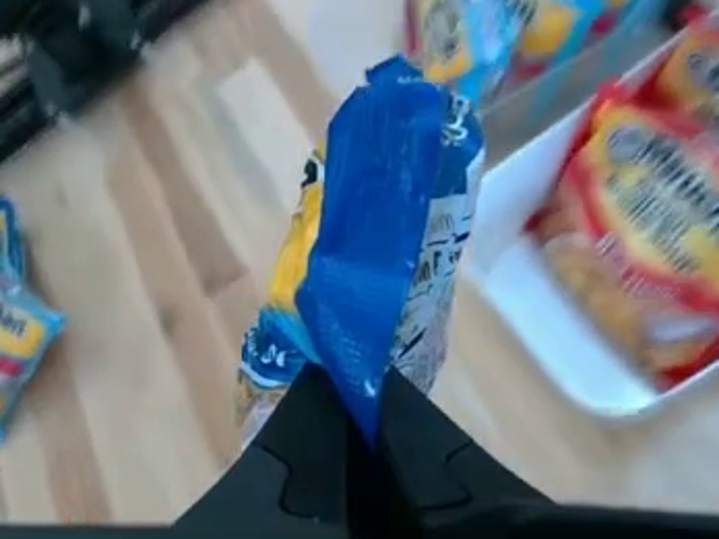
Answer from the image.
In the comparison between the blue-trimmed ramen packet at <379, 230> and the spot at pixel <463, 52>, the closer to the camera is the blue-trimmed ramen packet at <379, 230>.
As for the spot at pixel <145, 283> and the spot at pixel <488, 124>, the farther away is the spot at pixel <145, 283>.
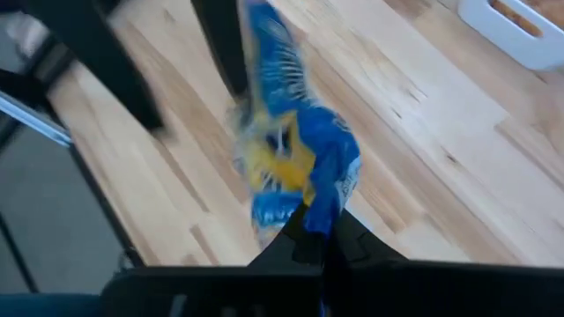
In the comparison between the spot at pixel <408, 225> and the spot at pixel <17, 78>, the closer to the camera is the spot at pixel <408, 225>.
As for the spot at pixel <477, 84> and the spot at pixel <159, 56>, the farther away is the spot at pixel <159, 56>.
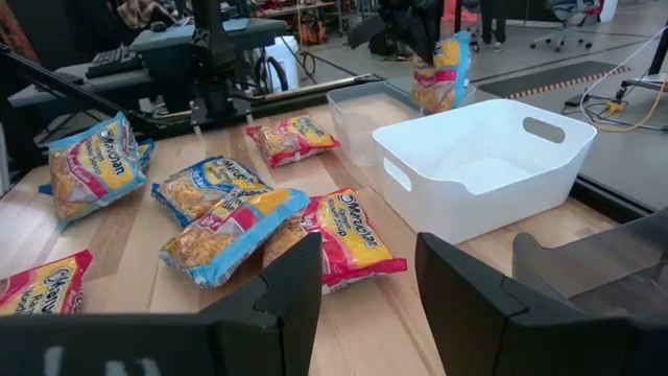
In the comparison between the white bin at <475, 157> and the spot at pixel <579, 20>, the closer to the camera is the white bin at <475, 157>.
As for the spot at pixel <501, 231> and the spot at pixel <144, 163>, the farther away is the spot at pixel <144, 163>.
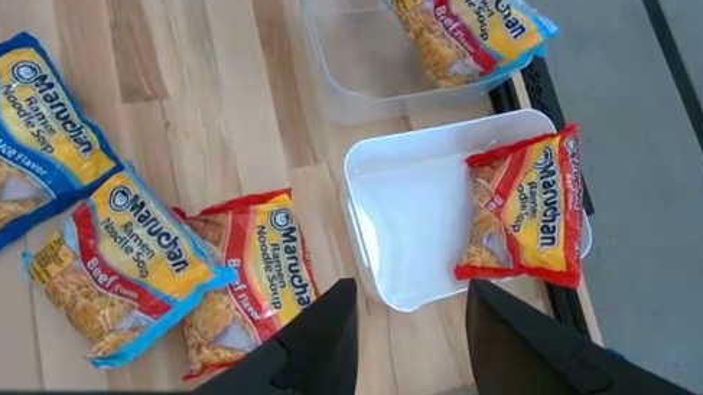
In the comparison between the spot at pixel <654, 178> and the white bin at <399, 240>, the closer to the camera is the white bin at <399, 240>.
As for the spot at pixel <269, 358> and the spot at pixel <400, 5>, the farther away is the spot at pixel <400, 5>.
